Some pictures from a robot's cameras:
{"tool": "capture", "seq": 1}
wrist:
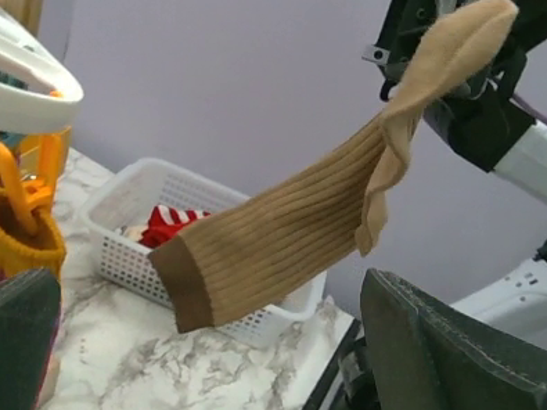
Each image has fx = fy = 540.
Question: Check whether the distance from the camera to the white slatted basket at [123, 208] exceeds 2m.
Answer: no

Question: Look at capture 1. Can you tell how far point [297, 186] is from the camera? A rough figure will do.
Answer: 0.29m

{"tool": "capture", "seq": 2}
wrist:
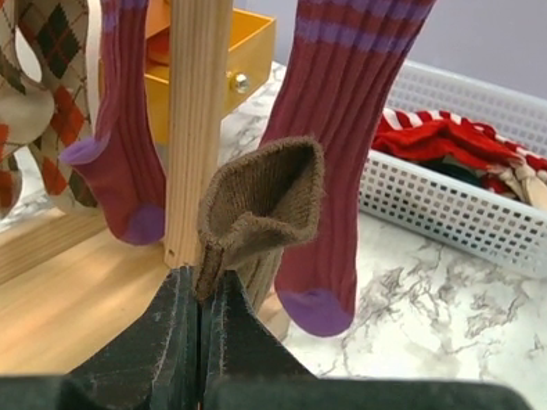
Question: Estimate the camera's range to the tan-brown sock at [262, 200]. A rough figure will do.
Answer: 0.15m

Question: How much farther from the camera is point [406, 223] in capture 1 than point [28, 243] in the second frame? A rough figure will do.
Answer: 0.41m

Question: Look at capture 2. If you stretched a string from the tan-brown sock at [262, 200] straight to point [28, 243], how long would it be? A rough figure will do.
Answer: 0.42m

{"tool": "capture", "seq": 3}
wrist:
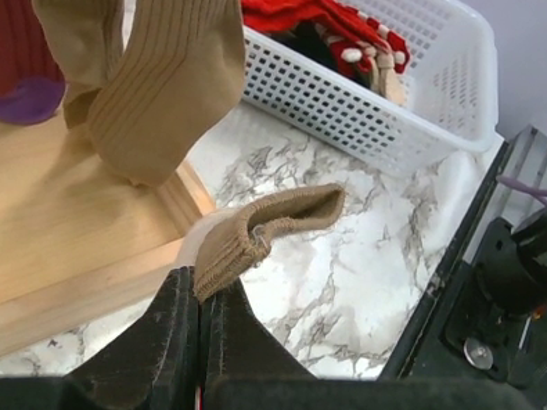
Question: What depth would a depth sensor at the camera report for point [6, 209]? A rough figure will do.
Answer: 0.40m

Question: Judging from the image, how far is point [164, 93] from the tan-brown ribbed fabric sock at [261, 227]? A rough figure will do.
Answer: 0.23m

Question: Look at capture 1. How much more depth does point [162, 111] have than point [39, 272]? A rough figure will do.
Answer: 0.87m

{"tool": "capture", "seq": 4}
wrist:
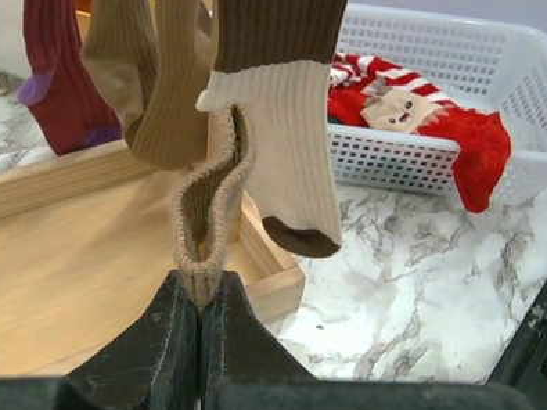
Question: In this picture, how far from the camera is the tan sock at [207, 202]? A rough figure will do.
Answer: 0.13m

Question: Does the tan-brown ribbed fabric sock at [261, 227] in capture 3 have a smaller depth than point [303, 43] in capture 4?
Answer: yes

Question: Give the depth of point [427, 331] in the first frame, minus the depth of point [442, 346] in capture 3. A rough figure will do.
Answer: -0.40m

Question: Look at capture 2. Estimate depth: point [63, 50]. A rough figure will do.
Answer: 0.40m

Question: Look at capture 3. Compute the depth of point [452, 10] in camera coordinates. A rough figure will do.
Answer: 0.68m

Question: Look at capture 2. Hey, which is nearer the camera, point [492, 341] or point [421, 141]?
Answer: point [492, 341]

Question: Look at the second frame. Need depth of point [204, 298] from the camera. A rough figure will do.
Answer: 0.12m

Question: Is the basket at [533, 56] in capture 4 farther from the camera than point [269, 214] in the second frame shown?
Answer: yes

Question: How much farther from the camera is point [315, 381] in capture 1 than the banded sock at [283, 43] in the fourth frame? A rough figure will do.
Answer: 0.56m

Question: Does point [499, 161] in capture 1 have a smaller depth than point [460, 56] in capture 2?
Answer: yes

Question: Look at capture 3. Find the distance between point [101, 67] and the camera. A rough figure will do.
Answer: 0.33m

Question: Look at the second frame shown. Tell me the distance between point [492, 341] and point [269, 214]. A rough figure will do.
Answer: 0.46m

